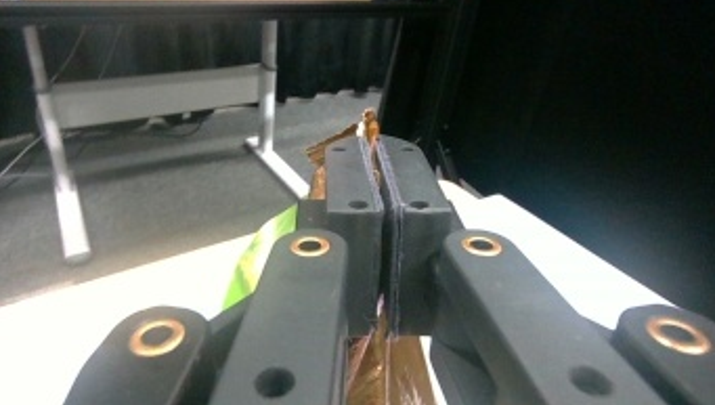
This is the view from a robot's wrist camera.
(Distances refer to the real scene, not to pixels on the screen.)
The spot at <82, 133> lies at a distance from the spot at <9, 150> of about 0.9ft.
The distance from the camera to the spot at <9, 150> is 5.4ft.
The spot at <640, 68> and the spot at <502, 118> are 1.3ft apart.
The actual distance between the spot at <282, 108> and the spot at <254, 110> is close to 0.5ft.
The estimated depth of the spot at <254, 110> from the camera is 7.7ft.
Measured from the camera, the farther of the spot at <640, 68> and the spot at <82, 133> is the spot at <82, 133>.
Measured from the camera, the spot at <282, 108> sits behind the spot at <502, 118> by 3.4ft.
